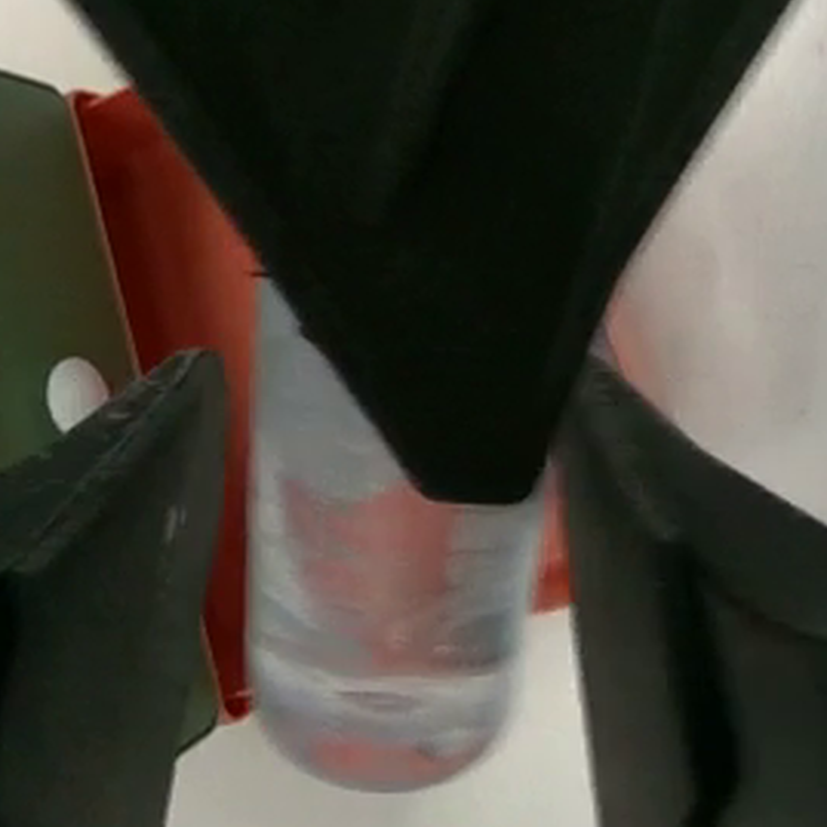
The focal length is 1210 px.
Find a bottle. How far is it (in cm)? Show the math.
Location: (391, 594)
Opposite edges: (249, 533), (535, 544)
Size in the image = √((535 − 249)² + (544 − 533)²) = 286 px
Physical size ≈ 3.4 cm
Depth = focal length × physical size ÷ size in the image = 1210 × 3.4 ÷ 286 = 14.4 cm
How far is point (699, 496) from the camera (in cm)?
9.7
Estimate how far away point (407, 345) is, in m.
0.108
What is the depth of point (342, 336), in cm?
10.5
